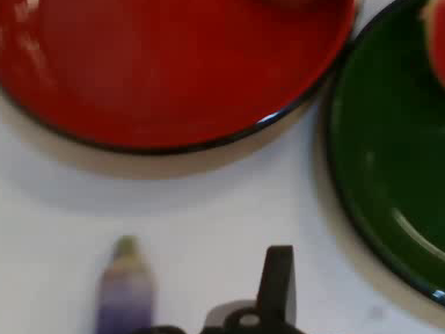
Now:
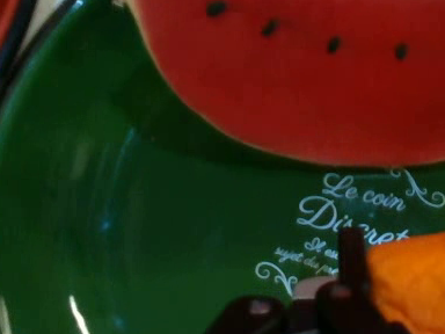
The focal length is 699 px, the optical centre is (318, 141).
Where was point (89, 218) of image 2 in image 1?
[371, 134]
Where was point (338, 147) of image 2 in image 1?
out of view
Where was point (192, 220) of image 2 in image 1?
[422, 141]
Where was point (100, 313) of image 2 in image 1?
[377, 182]
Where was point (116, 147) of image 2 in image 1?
[383, 100]
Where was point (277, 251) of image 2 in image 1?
out of view
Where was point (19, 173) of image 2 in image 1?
[346, 104]
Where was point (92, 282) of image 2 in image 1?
[372, 166]
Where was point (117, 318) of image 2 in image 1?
[385, 186]
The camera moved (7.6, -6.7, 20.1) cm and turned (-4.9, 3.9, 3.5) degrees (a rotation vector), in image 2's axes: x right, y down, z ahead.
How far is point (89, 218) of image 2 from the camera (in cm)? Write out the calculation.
Match in image 1: (371, 134)
Lens distortion: small
With the camera's turn undone = (371, 134) rotated by (4.9, -3.9, -3.5) degrees = (321, 72)
Shift in x = 321 - 89 = 232 px
Pixels from centre = 321 - 318 = 3 px
Depth = (focal length × move right - pixels from centre × move ahead) / shift = (699 × 7.6 - 3 × 20.1) / 232 = (5312.4 - 60.3) / 232 = 5252.1 / 232 = 22.6 cm
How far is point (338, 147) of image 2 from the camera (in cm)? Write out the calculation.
Match in image 1: out of view, so can't triangulate
Depth by eye ≈ 22.5 cm
